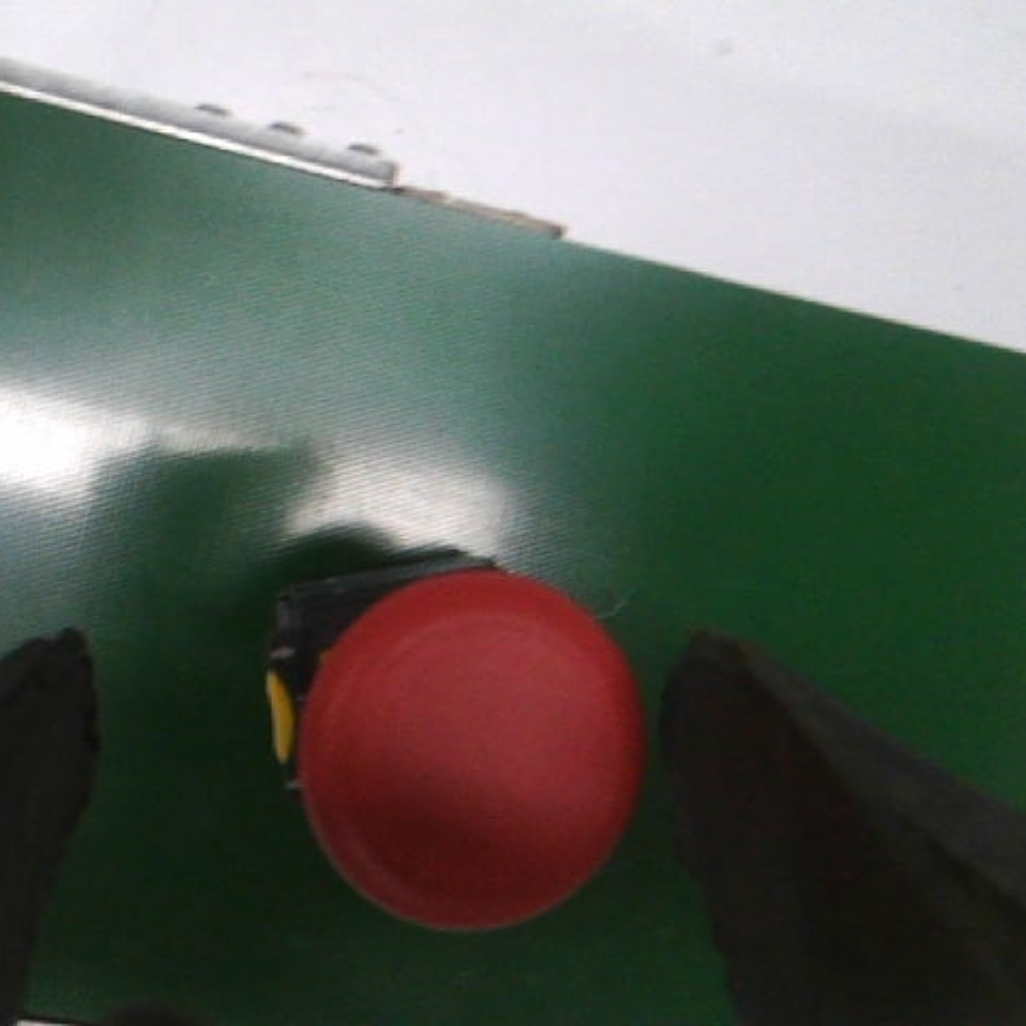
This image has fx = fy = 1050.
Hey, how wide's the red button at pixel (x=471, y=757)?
39 millimeters

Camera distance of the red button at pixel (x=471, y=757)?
117 millimeters

